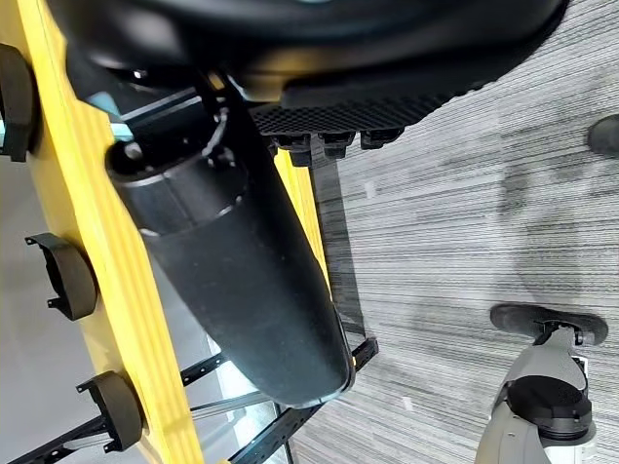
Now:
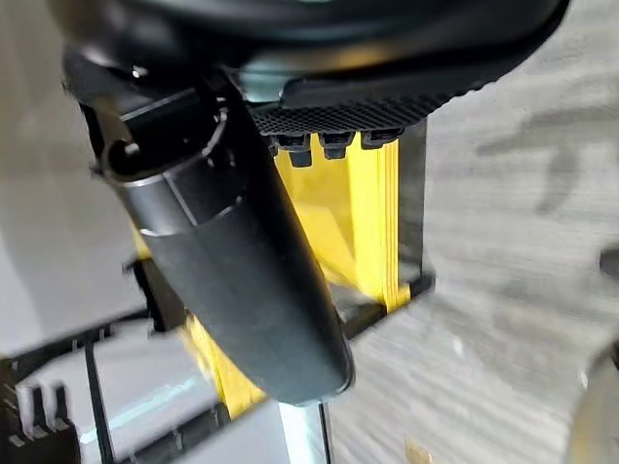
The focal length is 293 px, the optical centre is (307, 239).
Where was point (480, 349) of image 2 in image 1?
[425, 405]
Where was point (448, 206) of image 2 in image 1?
[375, 281]
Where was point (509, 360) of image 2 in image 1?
[449, 412]
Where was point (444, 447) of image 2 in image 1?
out of view
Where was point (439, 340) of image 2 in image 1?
[392, 401]
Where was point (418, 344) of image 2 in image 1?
[376, 408]
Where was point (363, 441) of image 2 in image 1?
out of view
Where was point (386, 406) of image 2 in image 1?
out of view
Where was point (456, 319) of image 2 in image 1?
[401, 379]
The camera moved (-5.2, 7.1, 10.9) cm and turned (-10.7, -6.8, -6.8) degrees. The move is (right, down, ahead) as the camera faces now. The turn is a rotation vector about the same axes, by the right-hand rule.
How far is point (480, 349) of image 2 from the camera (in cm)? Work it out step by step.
In image 1: (425, 405)
Lens distortion: small
Without the rotation = (425, 405) rotated by (10.7, 6.8, 6.8) degrees = (438, 359)
Disparity in x = 438 - 480 = -42 px
Pixels from centre = 438 - 307 = 131 px
Depth = (focal length × move right - pixels from centre × move ahead) / disparity = (293 × (-5.2) - 131 × 10.9) / (-42) = (-1523.6 - 1427.9) / (-42) = -2951.5 / (-42) = 70.3 cm
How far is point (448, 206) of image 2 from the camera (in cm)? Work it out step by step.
In image 1: (375, 281)
Lens distortion: small
Without the rotation = (375, 281) rotated by (10.7, 6.8, 6.8) degrees = (409, 237)
Disparity in x = 409 - 448 = -39 px
Pixels from centre = 409 - 307 = 102 px
Depth = (focal length × move right - pixels from centre × move ahead) / disparity = (293 × (-5.2) - 102 × 10.9) / (-39) = (-1523.6 - 1111.8) / (-39) = -2635.4 / (-39) = 67.6 cm
